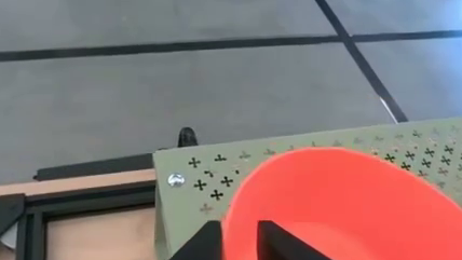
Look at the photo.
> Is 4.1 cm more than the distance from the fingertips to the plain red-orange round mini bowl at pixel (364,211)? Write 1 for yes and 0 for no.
0
